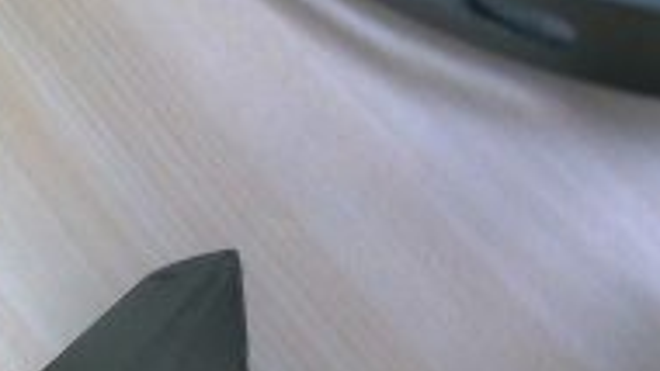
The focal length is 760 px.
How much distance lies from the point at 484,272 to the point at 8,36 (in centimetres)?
11.8

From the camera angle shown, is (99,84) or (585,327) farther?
(99,84)

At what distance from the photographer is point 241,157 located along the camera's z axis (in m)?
0.17

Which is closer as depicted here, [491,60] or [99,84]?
[491,60]

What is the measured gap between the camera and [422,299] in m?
0.15

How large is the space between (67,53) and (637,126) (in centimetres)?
12.3

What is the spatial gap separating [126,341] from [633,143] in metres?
0.11

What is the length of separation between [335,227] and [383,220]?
0.01 meters

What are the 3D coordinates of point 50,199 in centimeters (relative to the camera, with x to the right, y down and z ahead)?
(-5.8, 0.3, 17.3)

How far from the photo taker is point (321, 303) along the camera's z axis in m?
0.15

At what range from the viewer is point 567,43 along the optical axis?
135mm

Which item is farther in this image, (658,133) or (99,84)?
(99,84)

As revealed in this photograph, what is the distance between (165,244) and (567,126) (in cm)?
8.7

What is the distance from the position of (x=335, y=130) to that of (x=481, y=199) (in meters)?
0.03

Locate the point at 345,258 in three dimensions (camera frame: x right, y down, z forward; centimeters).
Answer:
(0.4, 1.5, 15.5)

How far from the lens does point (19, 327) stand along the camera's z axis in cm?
16.9

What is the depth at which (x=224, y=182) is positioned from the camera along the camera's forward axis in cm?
16.4

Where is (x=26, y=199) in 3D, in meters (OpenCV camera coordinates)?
(-0.064, 0.003, 0.175)

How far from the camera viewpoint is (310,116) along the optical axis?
163mm

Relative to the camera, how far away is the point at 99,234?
0.17 m

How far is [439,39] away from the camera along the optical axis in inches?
6.26
